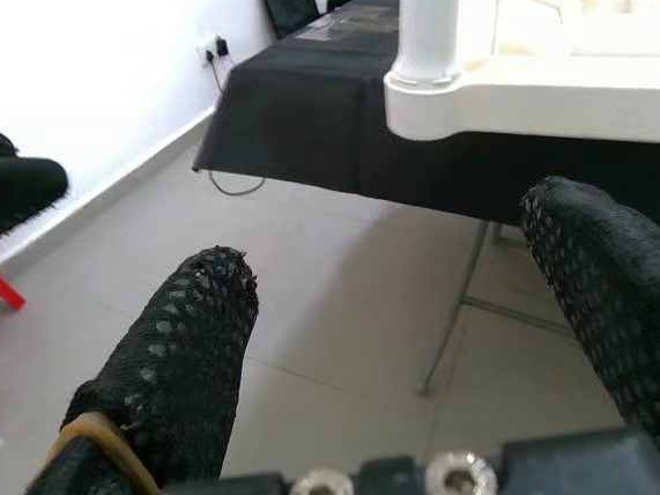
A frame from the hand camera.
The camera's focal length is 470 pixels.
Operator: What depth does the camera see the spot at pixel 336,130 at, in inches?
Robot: 17.4 inches, roughly.
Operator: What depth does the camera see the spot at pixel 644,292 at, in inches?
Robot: 2.5 inches, roughly.
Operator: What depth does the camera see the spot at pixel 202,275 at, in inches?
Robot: 3.4 inches, roughly.
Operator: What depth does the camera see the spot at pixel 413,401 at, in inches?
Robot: 35.6 inches, roughly.
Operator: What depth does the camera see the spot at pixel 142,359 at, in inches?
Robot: 2.7 inches, roughly.
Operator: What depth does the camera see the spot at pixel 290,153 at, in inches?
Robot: 18.6 inches, roughly.
